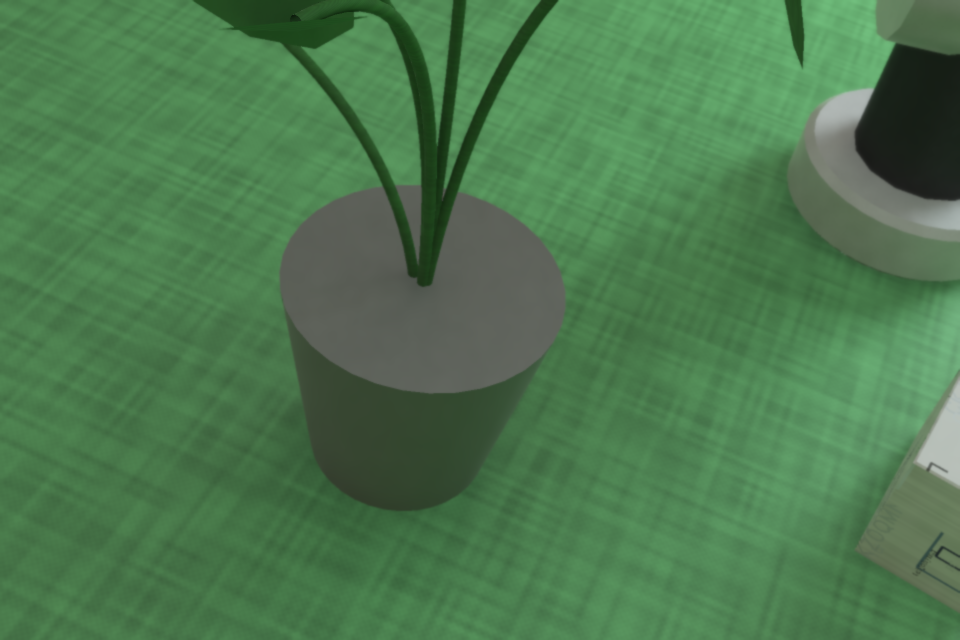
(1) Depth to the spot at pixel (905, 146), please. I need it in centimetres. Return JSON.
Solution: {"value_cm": 60.7}
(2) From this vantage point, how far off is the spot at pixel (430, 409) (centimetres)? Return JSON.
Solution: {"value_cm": 42.8}
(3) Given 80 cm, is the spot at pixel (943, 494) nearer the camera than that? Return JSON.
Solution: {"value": true}
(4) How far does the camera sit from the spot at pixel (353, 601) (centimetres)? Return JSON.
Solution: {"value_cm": 46.6}
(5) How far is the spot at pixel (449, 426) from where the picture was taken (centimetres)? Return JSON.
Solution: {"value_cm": 44.0}
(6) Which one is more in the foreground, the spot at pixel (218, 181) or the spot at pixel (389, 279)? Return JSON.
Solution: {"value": "spot at pixel (389, 279)"}
